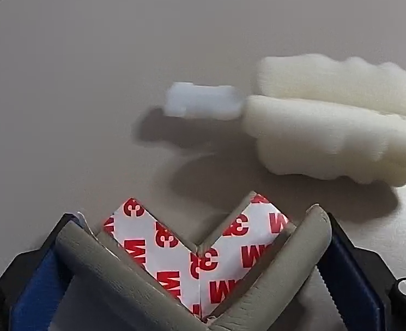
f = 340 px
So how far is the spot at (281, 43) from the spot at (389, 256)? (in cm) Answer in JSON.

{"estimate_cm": 12.4}

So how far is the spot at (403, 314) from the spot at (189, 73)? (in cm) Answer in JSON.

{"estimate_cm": 13.8}

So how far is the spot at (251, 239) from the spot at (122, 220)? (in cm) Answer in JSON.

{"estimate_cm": 4.1}

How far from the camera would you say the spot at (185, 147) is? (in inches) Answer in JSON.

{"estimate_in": 5.6}

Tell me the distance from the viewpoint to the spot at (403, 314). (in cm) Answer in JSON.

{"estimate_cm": 6.6}

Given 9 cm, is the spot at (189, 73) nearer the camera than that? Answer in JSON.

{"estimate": false}

